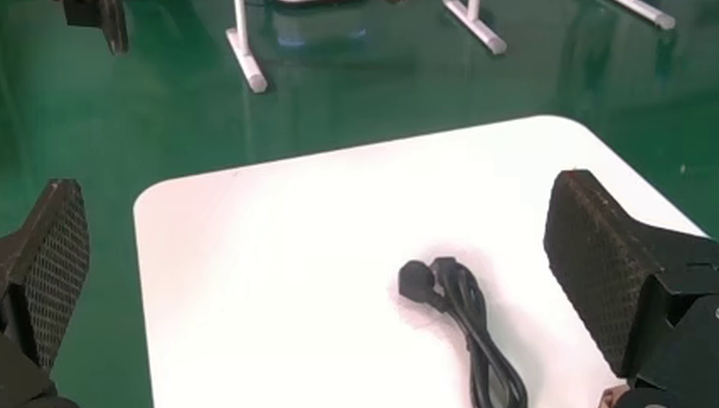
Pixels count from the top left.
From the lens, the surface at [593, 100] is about 2.307 m away.
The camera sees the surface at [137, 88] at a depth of 2.366 m.
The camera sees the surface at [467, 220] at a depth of 0.786 m.
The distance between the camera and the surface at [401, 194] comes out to 0.812 m.
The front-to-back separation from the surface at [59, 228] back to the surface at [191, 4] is 2.823 m.
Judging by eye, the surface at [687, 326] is 0.102 m from the camera.
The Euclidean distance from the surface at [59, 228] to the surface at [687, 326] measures 0.098 m.
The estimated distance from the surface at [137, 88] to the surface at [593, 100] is 1.445 m.
